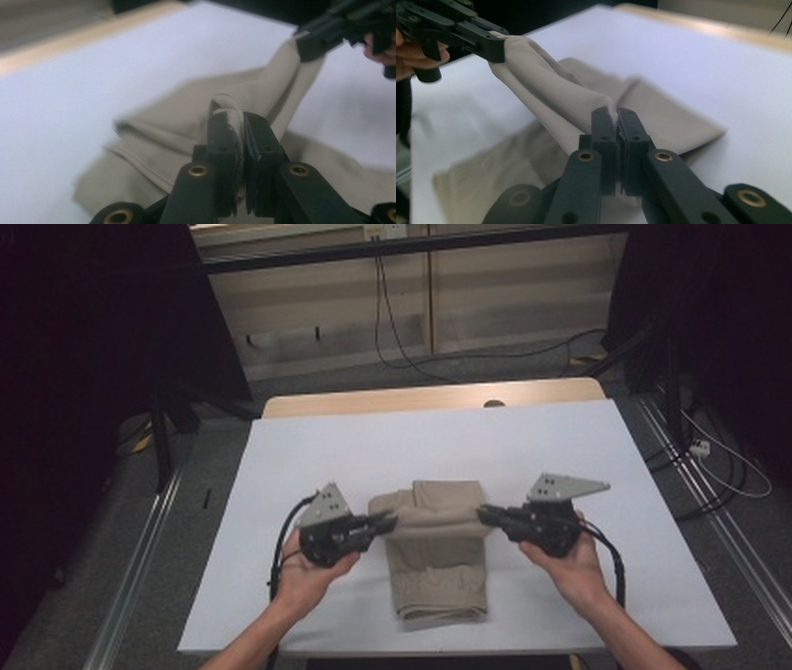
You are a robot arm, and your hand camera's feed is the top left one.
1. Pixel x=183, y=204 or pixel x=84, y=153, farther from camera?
pixel x=84, y=153
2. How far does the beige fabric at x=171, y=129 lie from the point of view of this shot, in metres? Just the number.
0.259
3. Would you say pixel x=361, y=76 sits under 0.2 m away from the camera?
no
